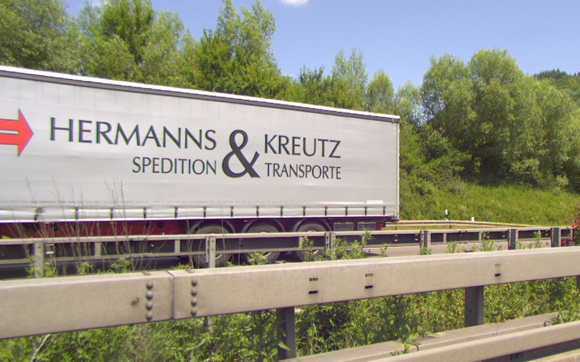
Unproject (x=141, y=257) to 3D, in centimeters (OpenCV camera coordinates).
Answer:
(-114, 57, 358)

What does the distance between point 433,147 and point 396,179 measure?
23496 mm

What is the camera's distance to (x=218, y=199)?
10.9m

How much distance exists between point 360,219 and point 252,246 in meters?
8.49

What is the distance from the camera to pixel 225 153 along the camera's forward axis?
11.0 metres

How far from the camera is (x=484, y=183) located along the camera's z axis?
36036 mm

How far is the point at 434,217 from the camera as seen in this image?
25.1m

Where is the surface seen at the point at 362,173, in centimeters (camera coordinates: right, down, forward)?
(204, -20, 1275)

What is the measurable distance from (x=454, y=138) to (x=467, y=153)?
1719mm

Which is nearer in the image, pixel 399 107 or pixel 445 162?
pixel 445 162

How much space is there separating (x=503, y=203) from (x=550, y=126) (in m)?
10.5

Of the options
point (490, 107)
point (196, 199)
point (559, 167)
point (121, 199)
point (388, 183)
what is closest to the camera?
point (121, 199)

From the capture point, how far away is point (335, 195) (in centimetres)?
1239

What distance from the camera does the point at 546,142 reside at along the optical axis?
3862 cm

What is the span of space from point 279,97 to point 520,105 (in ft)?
69.1

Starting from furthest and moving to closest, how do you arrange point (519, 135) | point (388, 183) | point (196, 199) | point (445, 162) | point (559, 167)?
point (559, 167) → point (519, 135) → point (445, 162) → point (388, 183) → point (196, 199)

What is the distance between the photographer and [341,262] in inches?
168

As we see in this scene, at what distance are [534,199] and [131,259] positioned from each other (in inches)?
1562

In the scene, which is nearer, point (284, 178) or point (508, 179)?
point (284, 178)

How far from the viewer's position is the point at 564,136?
136ft

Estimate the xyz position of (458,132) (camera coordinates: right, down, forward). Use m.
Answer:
(14.36, -3.98, 38.25)

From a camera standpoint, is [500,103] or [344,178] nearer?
[344,178]

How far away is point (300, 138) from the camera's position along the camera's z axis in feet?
39.2
